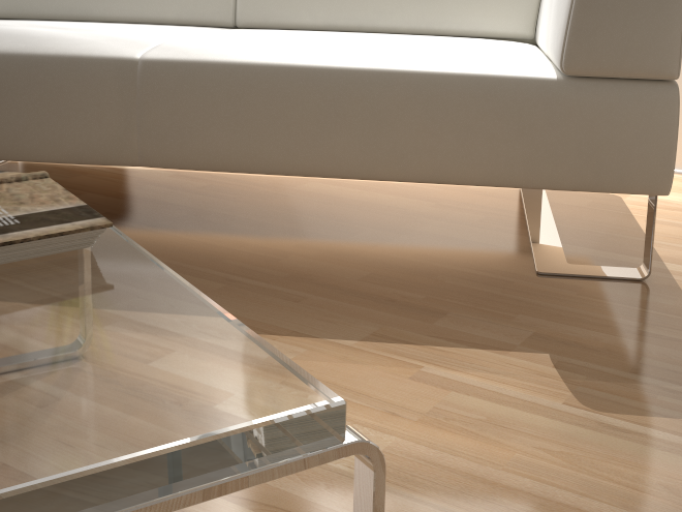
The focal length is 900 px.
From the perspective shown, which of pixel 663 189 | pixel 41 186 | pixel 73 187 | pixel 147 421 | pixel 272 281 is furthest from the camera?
pixel 73 187

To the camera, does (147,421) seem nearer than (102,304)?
Yes

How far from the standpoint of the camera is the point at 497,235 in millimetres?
1880

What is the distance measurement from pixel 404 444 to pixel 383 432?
34 mm

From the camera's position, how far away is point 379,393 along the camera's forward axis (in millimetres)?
1179

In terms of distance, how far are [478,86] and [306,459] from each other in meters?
0.94

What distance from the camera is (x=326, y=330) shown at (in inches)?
54.2

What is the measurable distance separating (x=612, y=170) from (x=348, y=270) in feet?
1.65

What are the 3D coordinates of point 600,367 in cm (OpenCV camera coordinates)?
(36, 15, 126)

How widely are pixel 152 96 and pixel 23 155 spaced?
0.84 feet

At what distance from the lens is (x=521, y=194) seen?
223cm

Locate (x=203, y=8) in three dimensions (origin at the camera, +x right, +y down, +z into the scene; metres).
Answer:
(-0.32, -0.57, 2.05)

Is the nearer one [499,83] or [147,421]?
[147,421]

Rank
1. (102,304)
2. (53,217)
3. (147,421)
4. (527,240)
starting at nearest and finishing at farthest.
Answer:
(147,421), (102,304), (53,217), (527,240)

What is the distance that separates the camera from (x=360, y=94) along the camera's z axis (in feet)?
4.75

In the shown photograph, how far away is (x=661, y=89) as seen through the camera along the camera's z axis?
4.52ft

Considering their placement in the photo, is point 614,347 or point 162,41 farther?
point 162,41

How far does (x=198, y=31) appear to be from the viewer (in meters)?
1.83

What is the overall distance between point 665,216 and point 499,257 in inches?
21.8

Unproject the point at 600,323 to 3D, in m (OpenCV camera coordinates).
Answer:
(0.41, 0.10, 1.42)

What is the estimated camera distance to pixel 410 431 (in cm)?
109

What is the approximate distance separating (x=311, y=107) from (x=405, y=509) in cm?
73

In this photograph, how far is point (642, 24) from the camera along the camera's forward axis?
4.41ft
